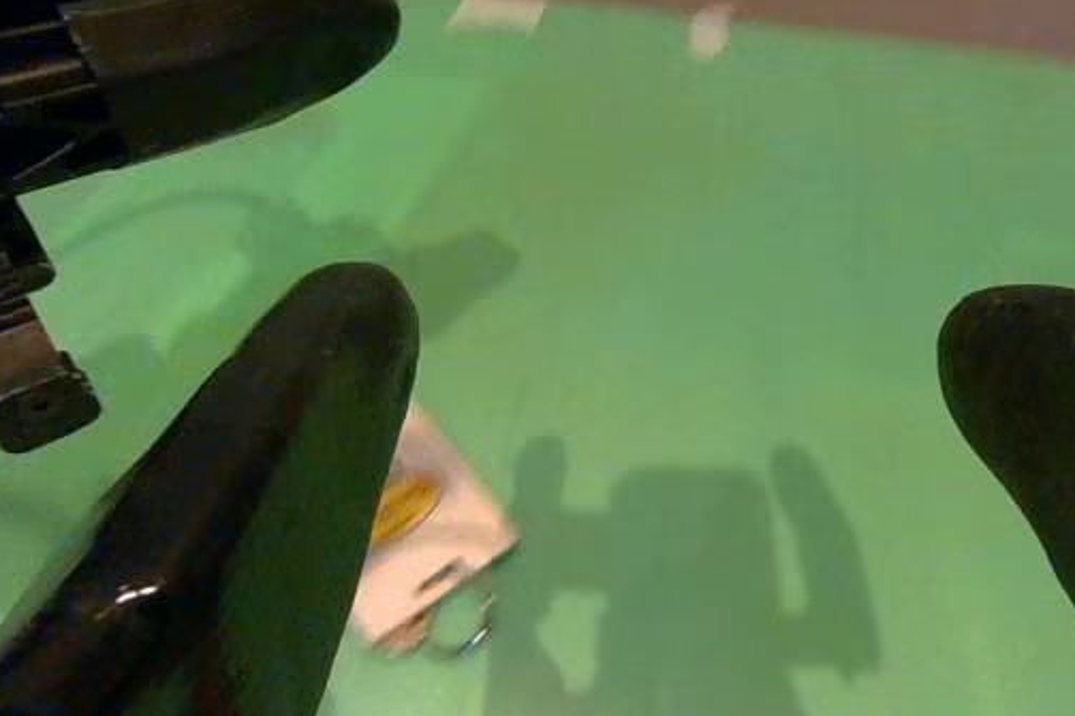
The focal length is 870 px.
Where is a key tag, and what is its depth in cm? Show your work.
Location: (441, 531)
Edge pixels: (410, 651), (465, 462)
Span in pixels = √((465 − 410)² + (651 − 462)²) = 197 px
Physical span ≈ 5.6 cm
Distance from the camera = focal length × physical span ÷ span in pixels = 870 × 5.6 ÷ 197 = 24.7 cm
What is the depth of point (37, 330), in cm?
14.6
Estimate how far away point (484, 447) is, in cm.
27.7
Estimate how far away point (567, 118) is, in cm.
39.4
